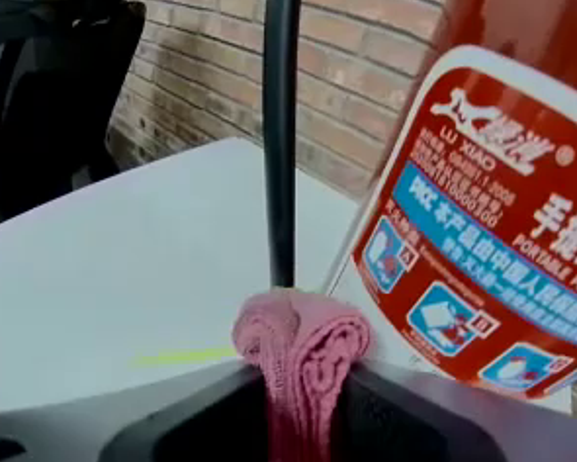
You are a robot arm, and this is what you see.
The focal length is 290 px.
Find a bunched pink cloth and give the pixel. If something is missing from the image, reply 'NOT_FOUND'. (300, 384)
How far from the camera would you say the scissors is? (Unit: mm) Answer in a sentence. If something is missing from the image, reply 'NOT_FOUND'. NOT_FOUND
